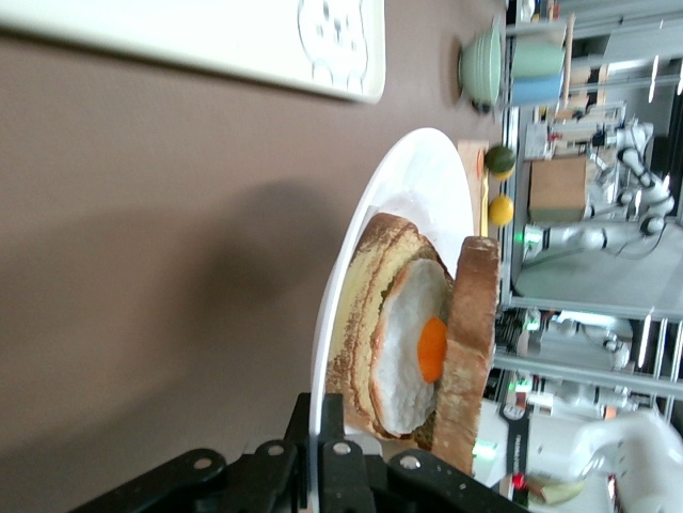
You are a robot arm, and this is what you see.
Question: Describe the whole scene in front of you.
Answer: The view is turned on its side, with black gripper fingers at a white plate holding bread and a fried egg over a plain brownish surface. Part of a pale tray with a cartoon animal drawn on it is also in view. In the background are stacked bowls, some fruit, metal framing and several white robot arms.

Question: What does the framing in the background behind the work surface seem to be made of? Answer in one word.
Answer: Metal

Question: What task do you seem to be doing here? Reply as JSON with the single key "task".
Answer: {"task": "handling a plate of food with the gripper"}

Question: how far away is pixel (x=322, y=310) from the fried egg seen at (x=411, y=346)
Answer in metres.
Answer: 0.067

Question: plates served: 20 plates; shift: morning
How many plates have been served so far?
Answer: 20 plates have been served so far.

